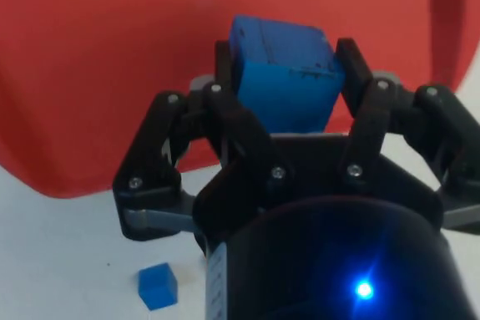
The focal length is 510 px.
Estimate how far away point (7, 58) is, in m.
0.375
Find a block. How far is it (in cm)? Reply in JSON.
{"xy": [158, 282], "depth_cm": 48.6}
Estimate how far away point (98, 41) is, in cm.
37.2
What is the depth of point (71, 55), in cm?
37.7
